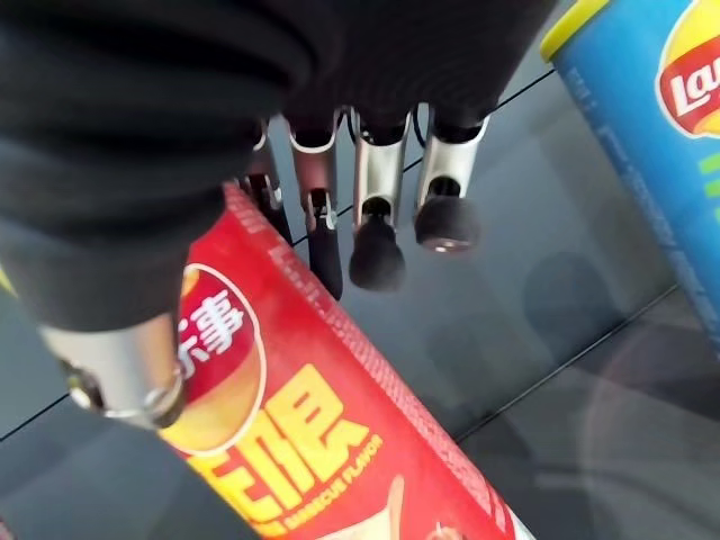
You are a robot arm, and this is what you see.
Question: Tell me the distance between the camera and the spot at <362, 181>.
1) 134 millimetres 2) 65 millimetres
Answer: 1

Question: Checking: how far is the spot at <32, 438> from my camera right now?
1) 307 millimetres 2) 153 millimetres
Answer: 1

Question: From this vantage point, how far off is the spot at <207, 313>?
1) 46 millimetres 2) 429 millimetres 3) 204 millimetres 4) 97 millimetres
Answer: 4

